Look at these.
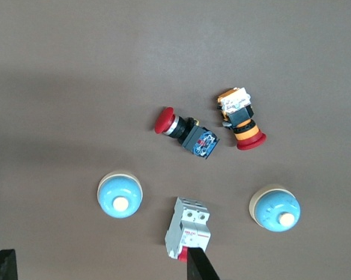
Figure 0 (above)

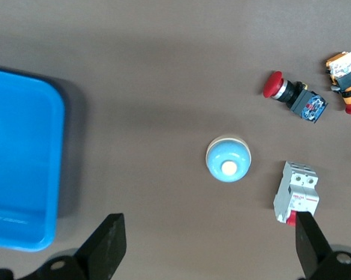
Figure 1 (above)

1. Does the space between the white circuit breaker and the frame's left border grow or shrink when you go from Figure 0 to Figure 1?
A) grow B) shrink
A)
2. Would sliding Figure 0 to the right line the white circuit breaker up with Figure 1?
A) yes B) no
A)
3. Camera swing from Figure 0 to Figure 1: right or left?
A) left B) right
A)
